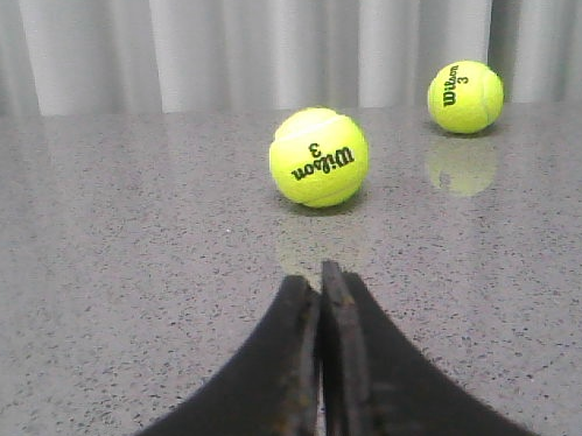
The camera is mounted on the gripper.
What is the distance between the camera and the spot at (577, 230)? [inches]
Roughly 13.4 inches.
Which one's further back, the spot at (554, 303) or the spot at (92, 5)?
It's the spot at (92, 5).
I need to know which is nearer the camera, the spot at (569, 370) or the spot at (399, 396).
That's the spot at (399, 396).
